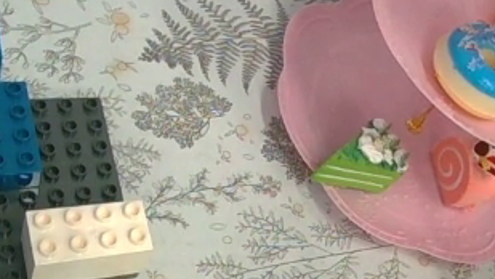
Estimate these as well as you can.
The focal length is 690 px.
Sweeping your gaze from the left side of the picture, which of the blue-iced donut located at (481, 66) or the green cake slice located at (369, 162) would you notice earlier?
=> the green cake slice
To set a sponge in the same half of the image as the green cake slice located at (369, 162), should the robot put it in the right or left half?
=> right
To find the blue-iced donut located at (481, 66) in a copy of this photo flipped top-to-bottom, should you look on the right or left?
=> right
